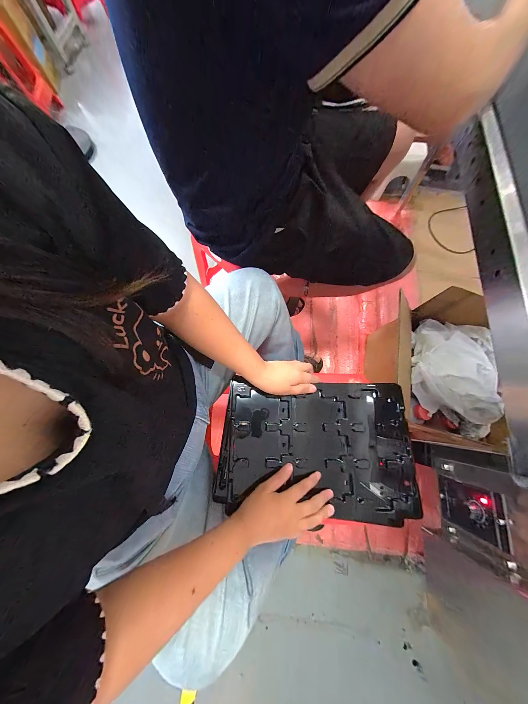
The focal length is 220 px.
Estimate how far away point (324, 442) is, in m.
0.402
